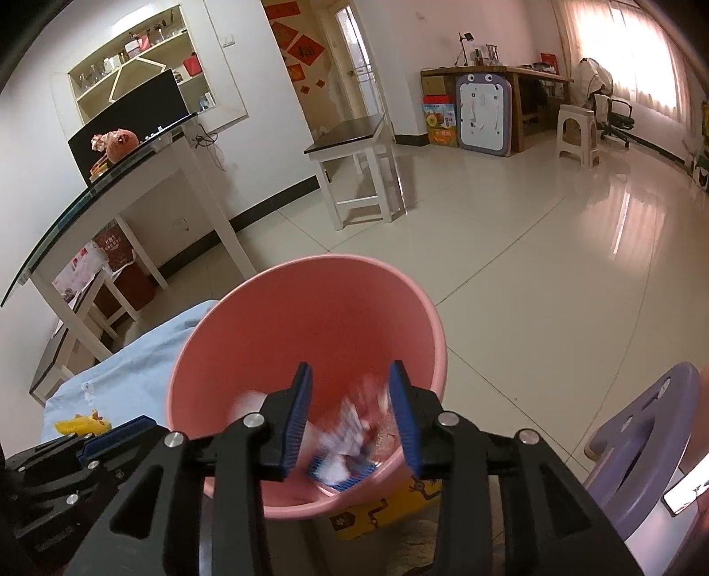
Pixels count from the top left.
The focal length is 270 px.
Which is farther from the spot the photo was taken from, the spot at x=572, y=352 or the spot at x=537, y=254?
Answer:
The more distant is the spot at x=537, y=254.
I need to know which is nearer the camera, the spot at x=292, y=72 or the spot at x=369, y=520.
Answer:
The spot at x=369, y=520 is closer.
depth check: the spot at x=266, y=166 vs the spot at x=481, y=363, which is farther
Answer:
The spot at x=266, y=166 is more distant.
From the camera's point of view, is the spot at x=455, y=245 more than 2000 millimetres away? True or false?
Answer:
false
How far apart are the spot at x=455, y=245 and the spot at x=537, y=254 in real space, point to point?
Answer:
Roughly 346 millimetres in a straight line.
